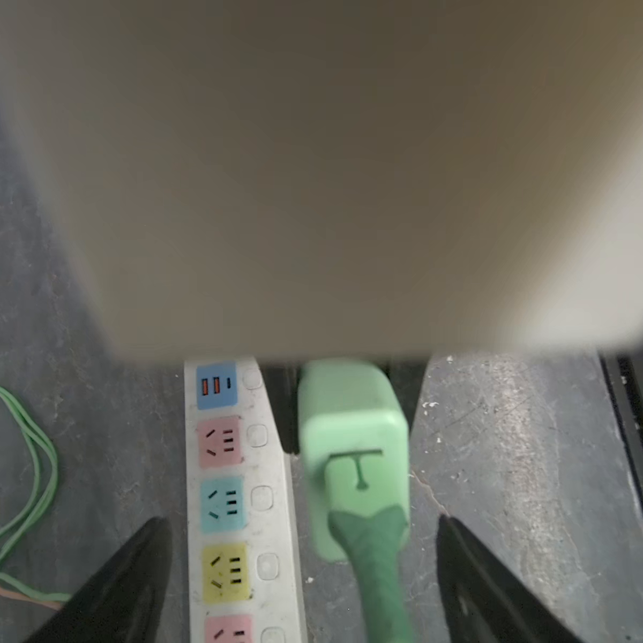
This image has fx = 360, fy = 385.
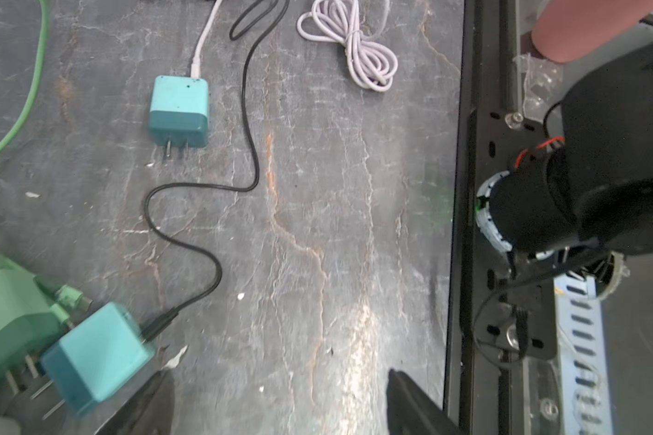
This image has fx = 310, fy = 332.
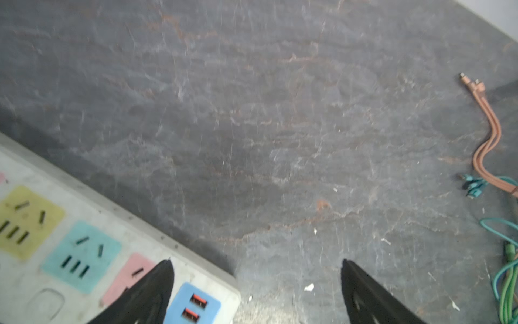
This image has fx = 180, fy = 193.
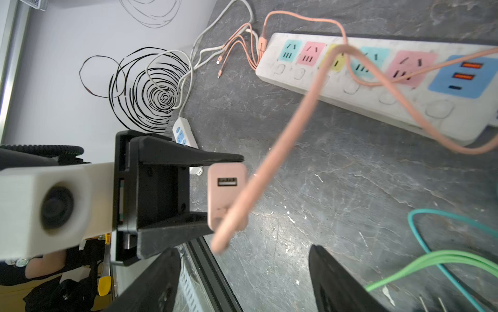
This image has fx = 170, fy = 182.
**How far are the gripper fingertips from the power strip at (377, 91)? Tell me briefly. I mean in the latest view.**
About 222 mm straight-line.

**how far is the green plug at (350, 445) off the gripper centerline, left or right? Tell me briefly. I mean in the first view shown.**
I'd say 11 mm right.

